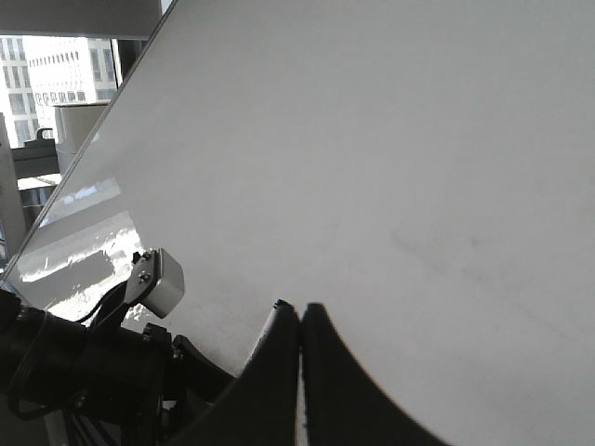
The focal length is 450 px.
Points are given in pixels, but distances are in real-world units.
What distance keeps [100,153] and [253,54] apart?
13.85 inches

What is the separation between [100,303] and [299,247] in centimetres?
17.6

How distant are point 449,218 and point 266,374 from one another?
0.967ft

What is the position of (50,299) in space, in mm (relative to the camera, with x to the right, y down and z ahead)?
(-373, 128, 684)

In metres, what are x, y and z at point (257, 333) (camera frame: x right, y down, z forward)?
(-0.040, 0.110, 0.418)

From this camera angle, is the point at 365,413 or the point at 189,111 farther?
the point at 189,111

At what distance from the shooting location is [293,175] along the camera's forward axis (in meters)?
0.47

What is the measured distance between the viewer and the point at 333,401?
0.07 m

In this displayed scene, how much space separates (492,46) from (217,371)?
35.1cm

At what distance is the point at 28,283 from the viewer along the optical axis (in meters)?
0.75

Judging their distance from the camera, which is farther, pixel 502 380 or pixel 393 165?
pixel 393 165

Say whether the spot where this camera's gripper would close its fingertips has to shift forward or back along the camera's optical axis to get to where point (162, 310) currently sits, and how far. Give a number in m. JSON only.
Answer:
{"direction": "forward", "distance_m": 0.183}

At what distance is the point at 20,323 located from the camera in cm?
28.7

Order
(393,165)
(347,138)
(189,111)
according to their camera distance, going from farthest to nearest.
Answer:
(189,111) > (347,138) > (393,165)

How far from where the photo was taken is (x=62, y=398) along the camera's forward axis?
0.29m

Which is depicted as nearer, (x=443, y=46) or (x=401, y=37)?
(x=443, y=46)

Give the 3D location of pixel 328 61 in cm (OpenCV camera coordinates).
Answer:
(3.0, -16.7, 50.2)

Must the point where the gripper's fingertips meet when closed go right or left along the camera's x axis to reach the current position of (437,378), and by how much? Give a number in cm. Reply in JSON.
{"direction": "right", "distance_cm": 9.0}

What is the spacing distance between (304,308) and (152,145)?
1.341 feet

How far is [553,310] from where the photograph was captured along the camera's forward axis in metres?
0.28

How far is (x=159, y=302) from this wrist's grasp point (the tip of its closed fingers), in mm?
204

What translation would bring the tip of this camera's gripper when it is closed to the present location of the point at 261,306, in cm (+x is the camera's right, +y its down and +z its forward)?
(-3.8, 5.5, 31.1)

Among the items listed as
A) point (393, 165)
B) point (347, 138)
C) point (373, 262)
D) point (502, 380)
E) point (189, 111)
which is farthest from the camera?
point (189, 111)

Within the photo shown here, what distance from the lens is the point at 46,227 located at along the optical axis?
0.80 m

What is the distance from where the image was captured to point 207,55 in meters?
0.68

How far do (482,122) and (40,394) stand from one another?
36.6cm

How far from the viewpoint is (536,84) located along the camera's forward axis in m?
0.34
